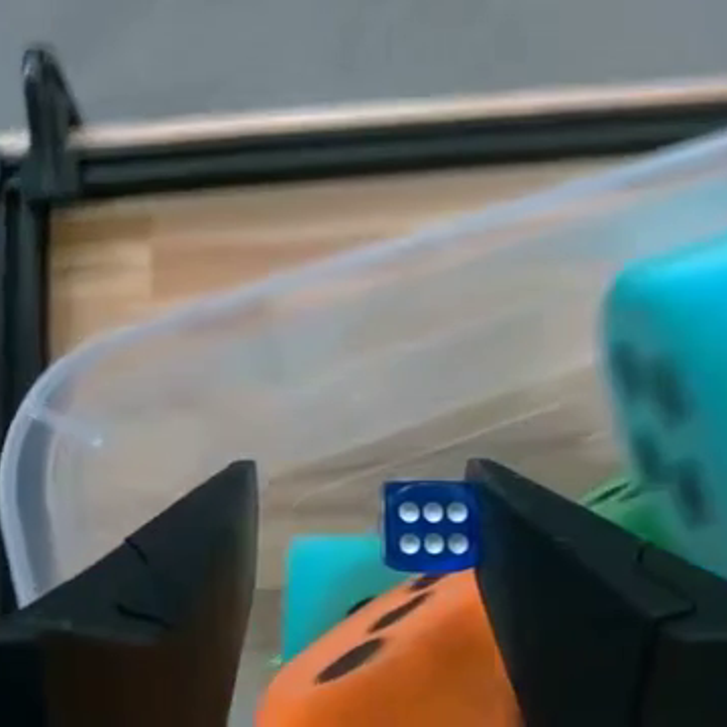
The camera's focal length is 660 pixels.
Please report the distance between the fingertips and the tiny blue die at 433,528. 0.6 inches.
